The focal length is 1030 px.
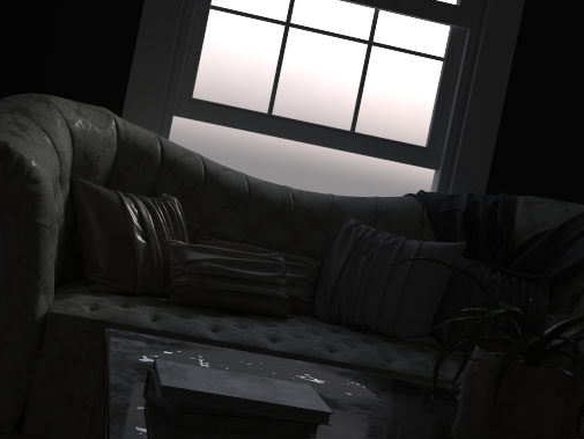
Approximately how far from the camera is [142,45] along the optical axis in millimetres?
4798

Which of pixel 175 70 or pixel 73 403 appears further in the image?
pixel 175 70

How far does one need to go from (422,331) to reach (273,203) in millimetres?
863

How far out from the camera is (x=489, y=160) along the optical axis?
203 inches

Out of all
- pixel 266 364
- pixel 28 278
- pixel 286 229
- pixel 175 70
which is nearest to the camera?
pixel 266 364

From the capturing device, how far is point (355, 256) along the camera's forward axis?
4.25 m

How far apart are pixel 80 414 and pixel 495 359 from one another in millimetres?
1836

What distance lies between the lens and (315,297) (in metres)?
4.30

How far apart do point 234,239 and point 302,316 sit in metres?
0.46

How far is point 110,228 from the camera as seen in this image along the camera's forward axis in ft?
12.6

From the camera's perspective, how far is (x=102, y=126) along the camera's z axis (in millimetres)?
4135

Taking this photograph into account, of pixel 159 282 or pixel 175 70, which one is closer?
pixel 159 282

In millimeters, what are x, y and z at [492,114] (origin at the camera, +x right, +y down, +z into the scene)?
(999, -527, 5135)

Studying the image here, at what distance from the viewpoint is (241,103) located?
5.01m

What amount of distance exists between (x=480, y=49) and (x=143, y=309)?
241cm

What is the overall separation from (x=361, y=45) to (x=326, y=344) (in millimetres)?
1951

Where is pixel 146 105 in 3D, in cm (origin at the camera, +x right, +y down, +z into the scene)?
(-69, -54, 482)

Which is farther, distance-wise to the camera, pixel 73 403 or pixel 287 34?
pixel 287 34

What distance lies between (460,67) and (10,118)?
2.44 m

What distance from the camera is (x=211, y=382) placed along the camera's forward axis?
1833 mm

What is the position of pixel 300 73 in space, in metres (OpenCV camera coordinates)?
(0.04, -0.72, 5.05)

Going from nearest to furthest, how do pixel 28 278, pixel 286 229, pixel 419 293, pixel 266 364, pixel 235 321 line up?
pixel 266 364 → pixel 28 278 → pixel 235 321 → pixel 419 293 → pixel 286 229

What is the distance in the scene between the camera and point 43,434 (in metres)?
3.34
